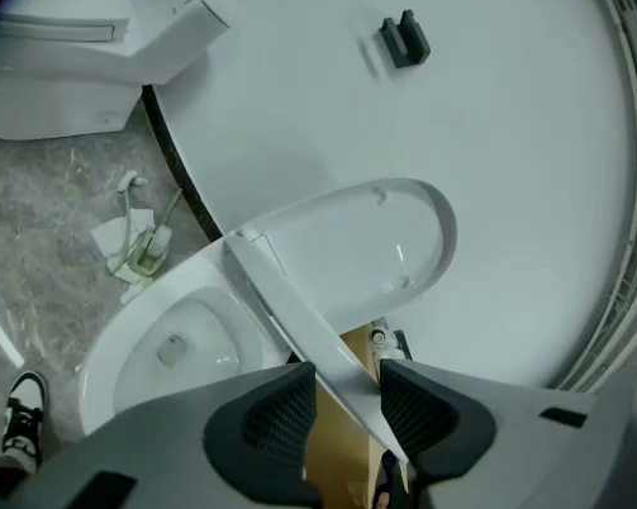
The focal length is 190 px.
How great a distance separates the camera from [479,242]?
644 mm

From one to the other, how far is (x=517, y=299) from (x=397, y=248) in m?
0.925

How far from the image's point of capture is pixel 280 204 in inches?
30.21

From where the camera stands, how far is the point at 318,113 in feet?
1.936

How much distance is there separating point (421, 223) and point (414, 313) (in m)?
0.593

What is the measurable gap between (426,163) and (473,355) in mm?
1253

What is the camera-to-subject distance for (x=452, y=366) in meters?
1.012

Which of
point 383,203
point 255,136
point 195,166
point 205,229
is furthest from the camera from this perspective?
point 205,229

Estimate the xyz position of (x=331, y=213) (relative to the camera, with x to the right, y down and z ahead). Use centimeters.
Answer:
(3.0, -10.2, 47.0)

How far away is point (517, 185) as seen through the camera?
50.6 cm

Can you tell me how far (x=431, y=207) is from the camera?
44.8 centimetres

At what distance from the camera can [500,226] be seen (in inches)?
23.25

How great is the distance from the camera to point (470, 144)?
0.509 m

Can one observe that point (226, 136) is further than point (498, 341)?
No

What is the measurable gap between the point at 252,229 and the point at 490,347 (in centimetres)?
151.7

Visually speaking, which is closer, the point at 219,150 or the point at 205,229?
the point at 219,150

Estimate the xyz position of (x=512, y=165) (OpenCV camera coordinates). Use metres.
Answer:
(0.721, -0.368, 0.484)

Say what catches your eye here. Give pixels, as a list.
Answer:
- seat [303, 320]
- bowl [152, 353]
